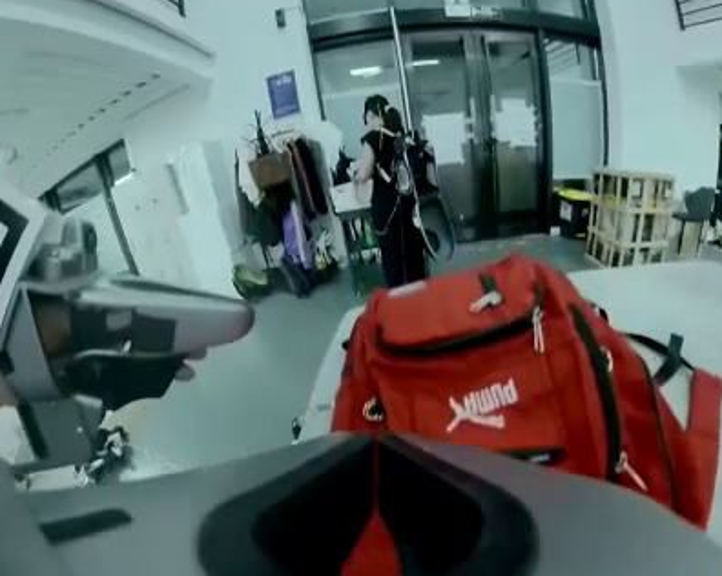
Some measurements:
1. Next, the distance between point (247,228) and point (194,385). (Unit: feet) A rough figure will do. Answer in JSON.
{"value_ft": 5}
2. What distance separates point (502,268) from the camera in feet? A rough figure will do. Answer in JSON.
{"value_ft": 1}
3. does the backpack at (511,360) sit further than 1.8 ft away from the lens
Answer in JSON.
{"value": false}
4. Report the point-to-point distance between point (247,257) and the backpack at (511,360). (Unit: feet) A rough figure will do. Answer in JSON.
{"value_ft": 10}
